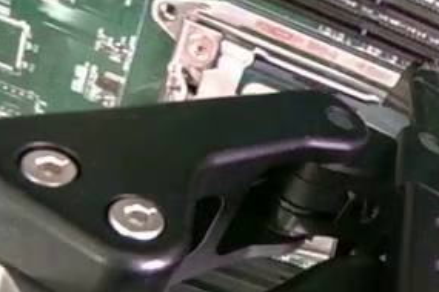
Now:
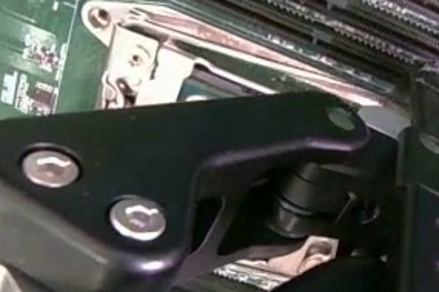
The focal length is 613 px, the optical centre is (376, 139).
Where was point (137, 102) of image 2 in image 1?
[199, 90]
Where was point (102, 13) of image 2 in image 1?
[170, 8]
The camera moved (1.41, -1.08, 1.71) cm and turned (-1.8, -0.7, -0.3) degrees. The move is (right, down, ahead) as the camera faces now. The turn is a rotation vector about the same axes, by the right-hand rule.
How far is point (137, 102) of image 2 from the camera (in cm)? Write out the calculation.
Match in image 1: (199, 90)
Lens distortion: small
Corrected for the turn = (199, 90) rotated by (1.8, 0.7, 0.3) degrees = (207, 70)
Parallax in x = 207 - 137 = 70 px
Pixels from centre = 207 - 376 = -169 px
Depth = (focal length * move right - pixels from centre * move ahead) / parallax = (613 * 1.41 - (-169) * 1.71) / 70 = (864.33 - (-288.99)) / 70 = 1153.32 / 70 = 16.5 cm
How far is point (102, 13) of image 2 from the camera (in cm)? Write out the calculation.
Match in image 1: (170, 8)
Lens distortion: small
Corrected for the turn = (170, 8) rotated by (1.8, 0.7, 0.3) degrees = (178, -13)
Parallax in x = 178 - 102 = 76 px
Pixels from centre = 178 - 376 = -198 px
Depth = (focal length * move right - pixels from centre * move ahead) / parallax = (613 * 1.41 - (-198) * 1.71) / 76 = (864.33 - (-338.58)) / 76 = 1202.91 / 76 = 15.8 cm
